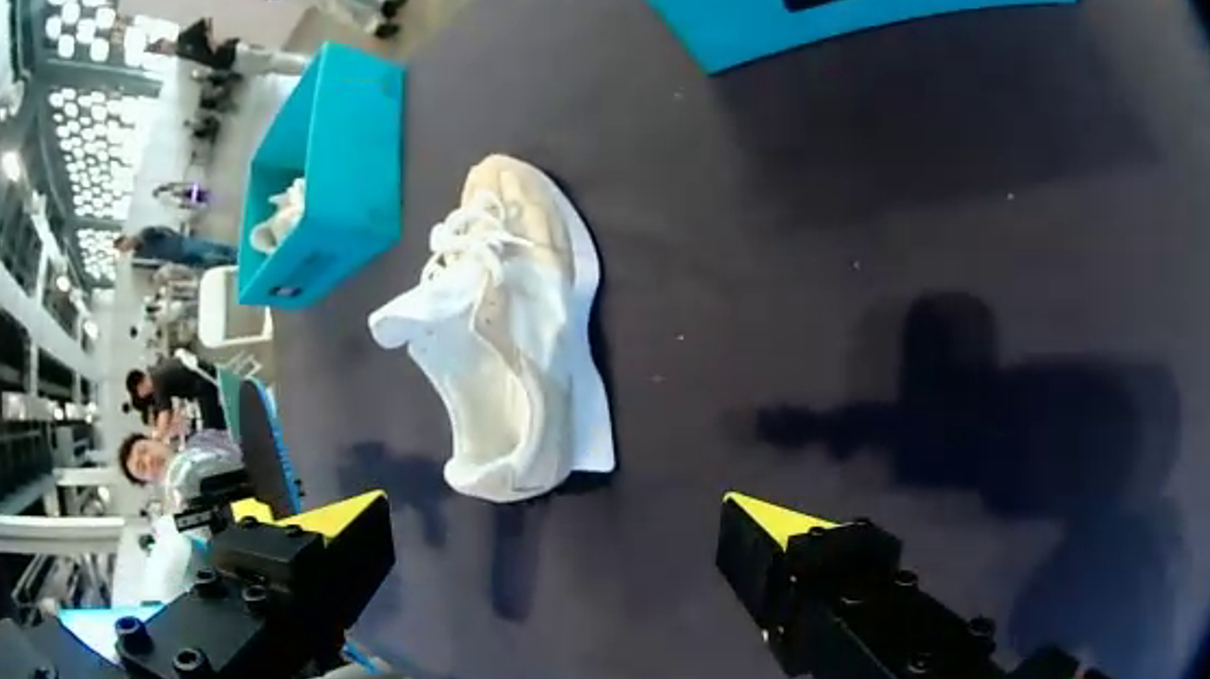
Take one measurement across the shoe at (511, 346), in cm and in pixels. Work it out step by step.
Actual span ~ 21.0 cm
Opposite edges: (446, 217), (573, 468)
Apparent span = sqrt((573 - 446)**2 + (468 - 217)**2) = 281 px
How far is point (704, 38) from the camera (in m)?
0.26
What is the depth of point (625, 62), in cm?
35.2
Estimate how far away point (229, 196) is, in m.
4.34
